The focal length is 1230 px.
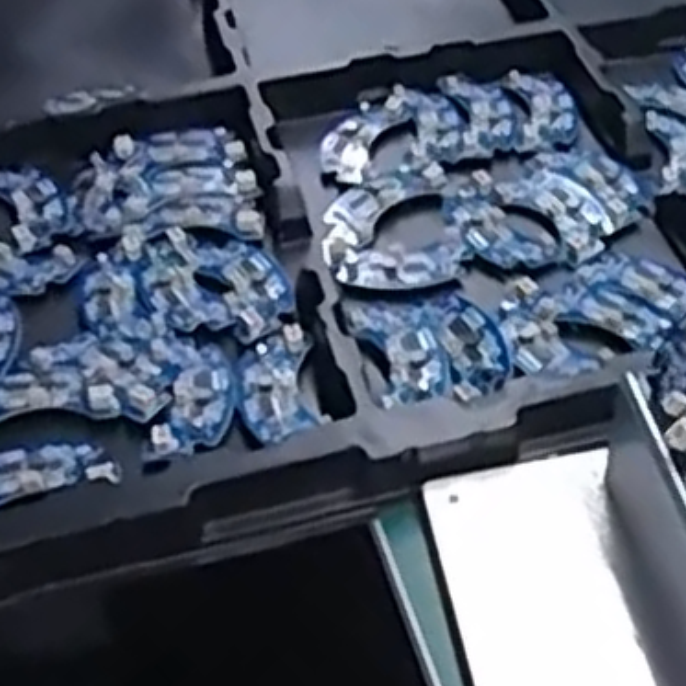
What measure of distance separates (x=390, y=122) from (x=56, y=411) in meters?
0.224

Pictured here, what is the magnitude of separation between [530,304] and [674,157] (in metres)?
0.126

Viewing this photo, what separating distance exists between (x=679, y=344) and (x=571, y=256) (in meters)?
0.148

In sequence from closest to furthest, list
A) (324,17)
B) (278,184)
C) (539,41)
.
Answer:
(278,184), (539,41), (324,17)

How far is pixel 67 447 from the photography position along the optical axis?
18.49 inches

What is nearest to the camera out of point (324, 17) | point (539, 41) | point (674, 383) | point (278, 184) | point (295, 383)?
point (674, 383)

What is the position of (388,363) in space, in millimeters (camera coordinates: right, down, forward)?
(19, 8, 489)

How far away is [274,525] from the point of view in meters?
0.445

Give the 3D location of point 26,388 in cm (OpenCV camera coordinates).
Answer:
(-12.3, 1.8, 49.2)

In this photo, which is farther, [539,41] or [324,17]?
[324,17]

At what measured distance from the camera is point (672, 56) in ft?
2.094

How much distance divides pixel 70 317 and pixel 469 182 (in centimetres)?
18.9

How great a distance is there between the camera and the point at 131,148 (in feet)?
1.949

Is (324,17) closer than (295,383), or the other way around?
(295,383)

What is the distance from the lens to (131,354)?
50.4 cm

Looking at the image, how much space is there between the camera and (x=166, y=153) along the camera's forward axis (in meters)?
0.597

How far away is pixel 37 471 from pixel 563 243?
24.0 cm

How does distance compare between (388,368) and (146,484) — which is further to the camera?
(388,368)

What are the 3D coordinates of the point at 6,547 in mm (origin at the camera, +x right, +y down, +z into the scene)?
(-113, 69, 424)

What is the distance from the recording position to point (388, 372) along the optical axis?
0.488 m

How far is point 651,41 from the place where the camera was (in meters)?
0.642

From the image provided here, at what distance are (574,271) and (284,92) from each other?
182 mm

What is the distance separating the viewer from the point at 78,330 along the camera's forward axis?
0.519 metres
